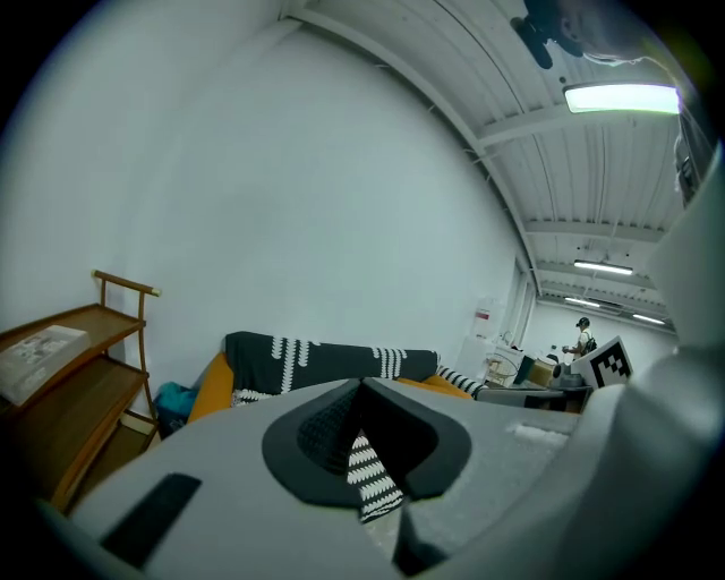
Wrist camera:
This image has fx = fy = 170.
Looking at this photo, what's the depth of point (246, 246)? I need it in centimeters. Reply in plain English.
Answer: From the lens, point (246, 246) is about 68.0 cm away.
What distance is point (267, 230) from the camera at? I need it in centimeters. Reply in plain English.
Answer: Point (267, 230) sits 71.8 cm from the camera.
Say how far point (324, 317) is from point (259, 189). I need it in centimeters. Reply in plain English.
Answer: The distance from point (324, 317) to point (259, 189) is 72.8 cm.
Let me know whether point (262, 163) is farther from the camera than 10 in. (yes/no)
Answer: yes
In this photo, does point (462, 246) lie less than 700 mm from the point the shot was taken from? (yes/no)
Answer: no
